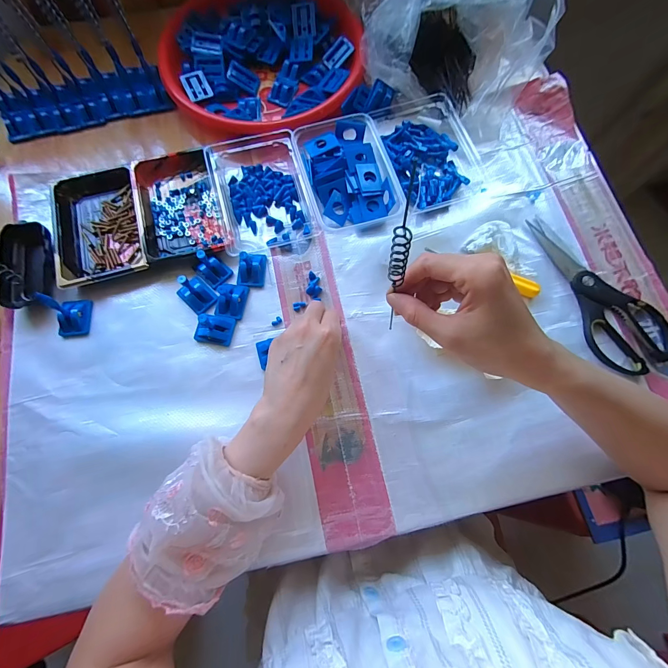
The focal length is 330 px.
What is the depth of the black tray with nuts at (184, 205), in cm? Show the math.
Edges: (171, 154), (189, 254)
Physical span ≈ 13.5 cm
Span in the image = √((189 - 171)² + (254 - 154)²) = 102 px
Depth = focal length × physical span / span in the image = 330 × 13.5 / 102 = 43.7 cm
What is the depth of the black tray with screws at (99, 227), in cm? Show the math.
Edges: (81, 175), (103, 280)
Physical span ≈ 14.1 cm
Span in the image = √((103 - 81)² + (280 - 175)²) = 107 px
Depth = focal length × physical span / span in the image = 330 × 14.1 / 107 = 43.5 cm
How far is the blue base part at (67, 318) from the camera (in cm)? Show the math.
Edges: (35, 301), (91, 301)
Physical span ≈ 6.5 cm
Span in the image = 91 - 35 = 56 px
Depth = focal length × physical span / span in the image = 330 × 6.5 / 56 = 38.3 cm
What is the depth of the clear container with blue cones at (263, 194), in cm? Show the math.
Edges: (253, 137), (277, 254)
Physical span ≈ 15.8 cm
Span in the image = √((277 - 253)² + (254 - 137)²) = 119 px
Depth = focal length × physical span / span in the image = 330 × 15.8 / 119 = 43.8 cm
